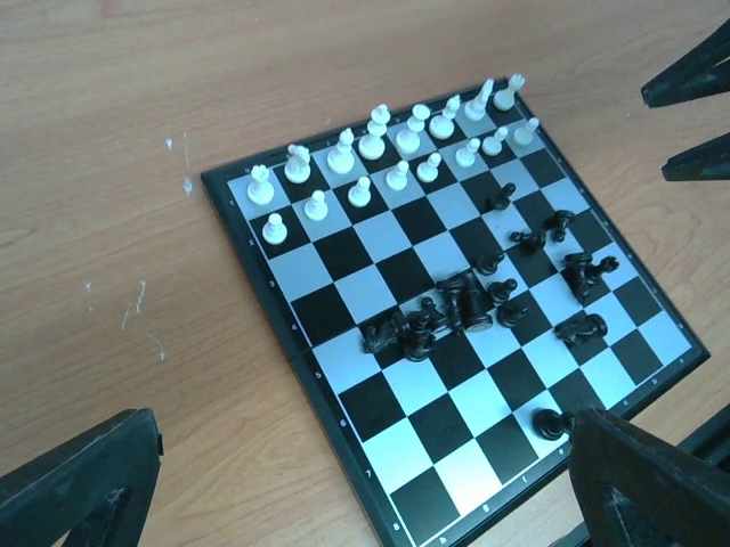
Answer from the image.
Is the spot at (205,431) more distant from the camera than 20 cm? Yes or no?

Yes

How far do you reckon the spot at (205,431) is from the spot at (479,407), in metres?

0.167 m

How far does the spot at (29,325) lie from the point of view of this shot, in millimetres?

262 mm

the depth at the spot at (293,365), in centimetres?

26.9 cm

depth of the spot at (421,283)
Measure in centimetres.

30.4 cm

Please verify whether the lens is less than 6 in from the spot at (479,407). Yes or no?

No

